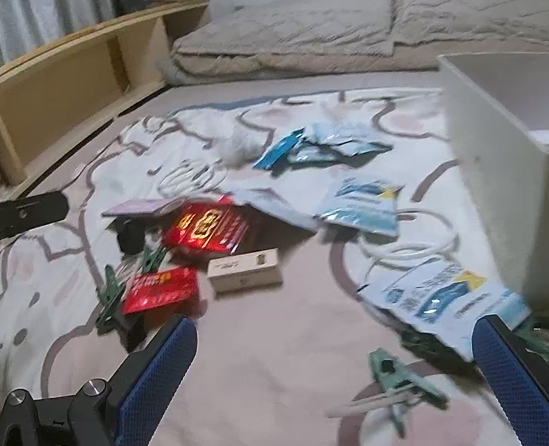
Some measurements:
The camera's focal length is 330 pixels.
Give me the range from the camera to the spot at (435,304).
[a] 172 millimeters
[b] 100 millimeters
a
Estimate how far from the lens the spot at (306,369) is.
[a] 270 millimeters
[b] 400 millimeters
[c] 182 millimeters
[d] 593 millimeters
c
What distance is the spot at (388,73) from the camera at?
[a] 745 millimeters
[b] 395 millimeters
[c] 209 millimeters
a
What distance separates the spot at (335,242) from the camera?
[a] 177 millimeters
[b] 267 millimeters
b
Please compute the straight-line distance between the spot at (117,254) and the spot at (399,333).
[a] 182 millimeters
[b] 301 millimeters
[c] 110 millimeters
b
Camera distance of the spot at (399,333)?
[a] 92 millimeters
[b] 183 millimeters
b
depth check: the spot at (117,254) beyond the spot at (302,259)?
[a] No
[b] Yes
b
